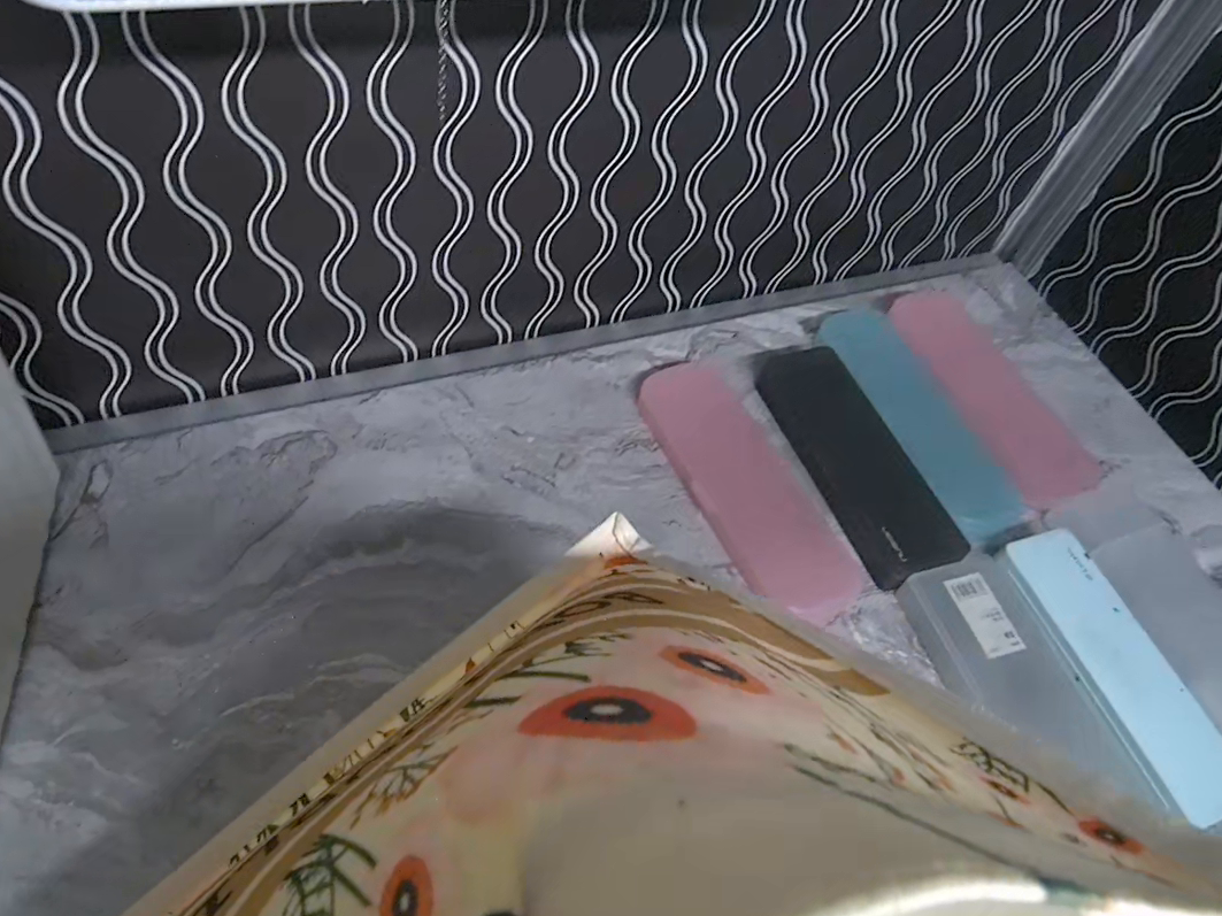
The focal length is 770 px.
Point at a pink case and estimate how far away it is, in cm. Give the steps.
Pixel: (1004, 412)
Edges: (903, 296), (1073, 495)
Size in the image = sqrt((1073 - 903)^2 + (495 - 296)^2) = 262 px
Real size ≈ 21.3 cm
Distance from the camera = focal length * real size / size in the image = 770 * 21.3 / 262 = 62.6 cm
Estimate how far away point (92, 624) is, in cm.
45.7
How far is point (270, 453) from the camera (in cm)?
53.7
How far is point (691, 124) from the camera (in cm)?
55.6
